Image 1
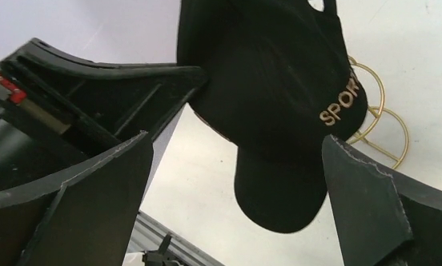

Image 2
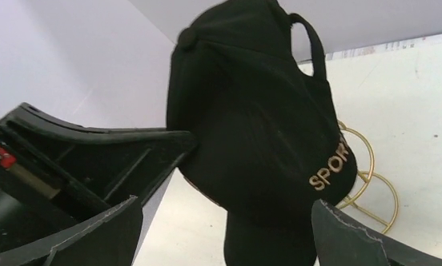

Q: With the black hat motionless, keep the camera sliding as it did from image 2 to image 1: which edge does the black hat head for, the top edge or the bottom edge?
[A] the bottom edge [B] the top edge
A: B
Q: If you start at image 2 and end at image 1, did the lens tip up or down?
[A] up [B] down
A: B
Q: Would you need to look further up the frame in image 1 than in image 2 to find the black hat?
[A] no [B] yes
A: B
